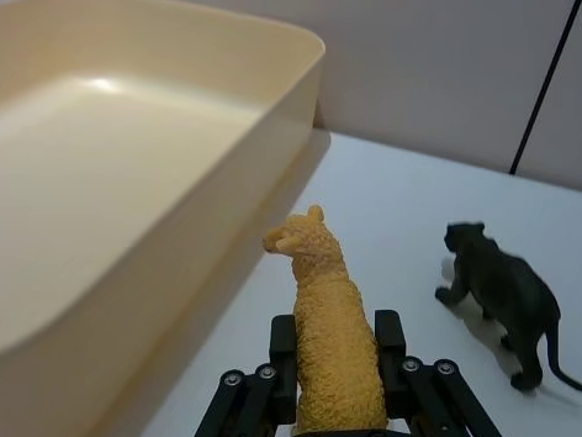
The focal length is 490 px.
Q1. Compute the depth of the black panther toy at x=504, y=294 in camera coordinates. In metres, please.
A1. Around 0.214 m

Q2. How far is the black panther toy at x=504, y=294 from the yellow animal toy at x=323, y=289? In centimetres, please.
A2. Around 9.7 cm

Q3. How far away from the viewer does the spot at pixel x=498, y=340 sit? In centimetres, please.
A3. Around 24.8 cm

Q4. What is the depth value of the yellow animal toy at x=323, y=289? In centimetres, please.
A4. Around 17.0 cm

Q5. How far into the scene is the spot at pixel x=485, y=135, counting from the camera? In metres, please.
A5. Around 0.371 m

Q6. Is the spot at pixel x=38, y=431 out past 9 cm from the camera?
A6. Yep

